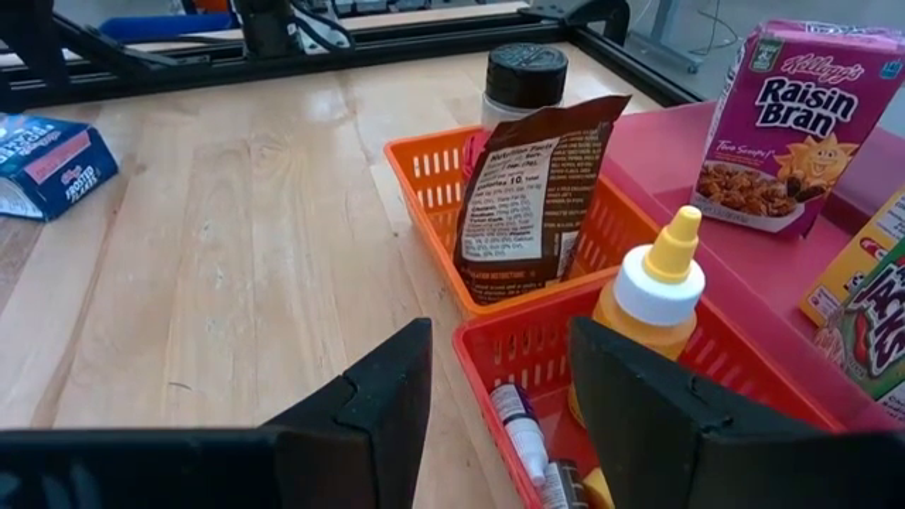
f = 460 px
How far is it from the fingertips to the black can at (523, 71)?
17.5 centimetres.

Is the orange bin at (440, 178) located on the left relative to the gripper in this image?
Yep.

What is the remaining forward travel for the fingers to reach the Raisin Bran box at (785, 120)?
17.9 centimetres.

What is the current distance between the fingertips and the brown packet at (530, 198)?
11.3 centimetres.

How much space is there between your fingertips and the yellow bottle at (654, 306)?
6.8 centimetres.

